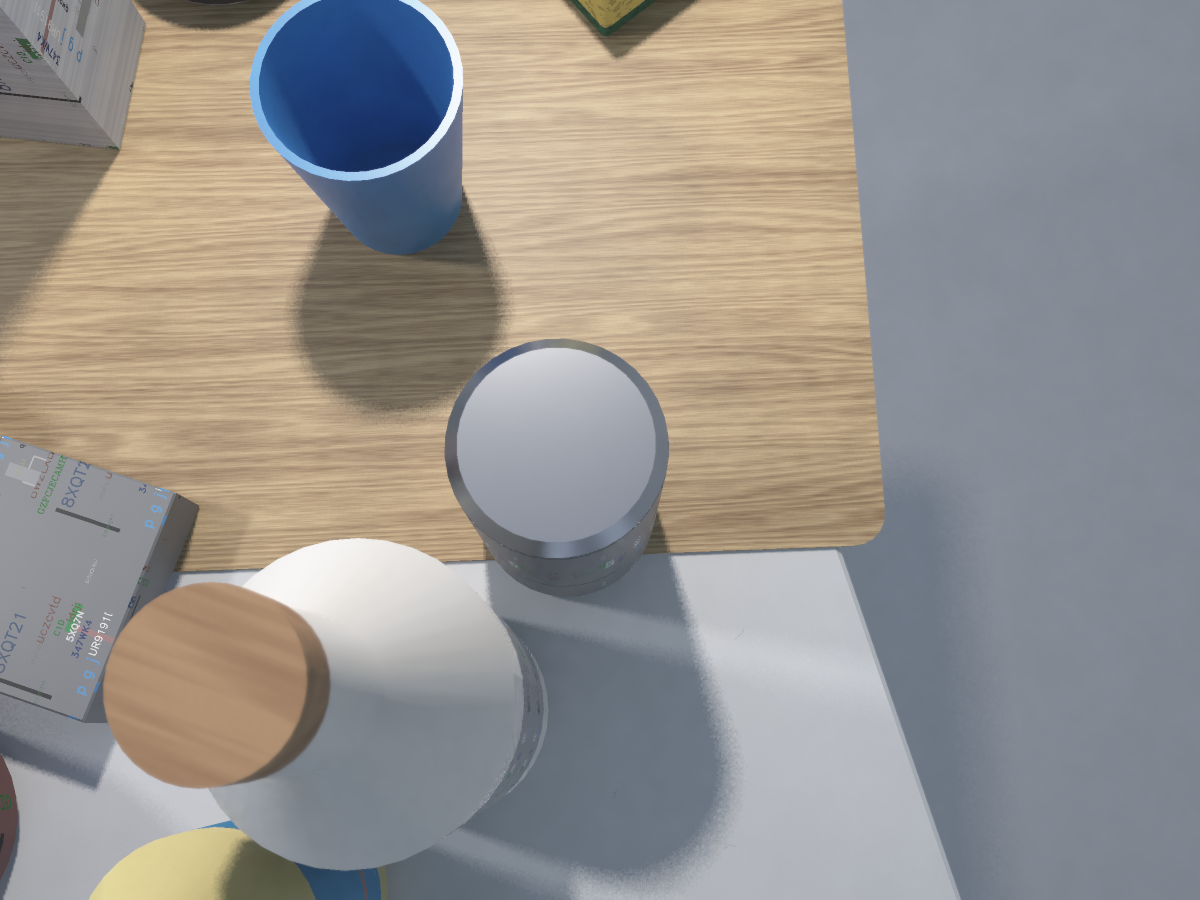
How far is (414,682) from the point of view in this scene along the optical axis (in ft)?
0.876

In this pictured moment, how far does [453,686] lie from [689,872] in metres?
0.229

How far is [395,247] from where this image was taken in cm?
51.2

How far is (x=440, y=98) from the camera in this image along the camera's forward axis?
48.0 centimetres

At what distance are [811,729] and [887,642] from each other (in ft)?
3.165

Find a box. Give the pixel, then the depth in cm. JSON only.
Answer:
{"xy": [76, 572], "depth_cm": 46.9}

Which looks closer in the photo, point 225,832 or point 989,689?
point 225,832

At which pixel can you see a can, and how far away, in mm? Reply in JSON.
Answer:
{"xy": [559, 463], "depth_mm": 381}

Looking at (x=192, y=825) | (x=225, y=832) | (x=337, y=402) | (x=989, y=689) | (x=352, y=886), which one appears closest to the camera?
(x=225, y=832)

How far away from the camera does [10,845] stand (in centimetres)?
47.0

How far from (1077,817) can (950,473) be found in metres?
0.384

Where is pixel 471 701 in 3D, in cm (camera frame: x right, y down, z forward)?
(-2.8, 5.5, 28.7)

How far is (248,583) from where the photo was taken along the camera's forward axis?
309 mm

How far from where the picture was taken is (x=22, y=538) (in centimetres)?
47.1

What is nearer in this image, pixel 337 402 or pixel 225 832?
pixel 225 832

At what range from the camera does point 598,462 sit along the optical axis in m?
0.381

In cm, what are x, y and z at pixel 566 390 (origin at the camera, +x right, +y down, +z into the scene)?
(-1.0, -1.7, 38.6)

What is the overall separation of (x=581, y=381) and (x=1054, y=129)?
1.321m

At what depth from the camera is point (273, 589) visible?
11.20 inches
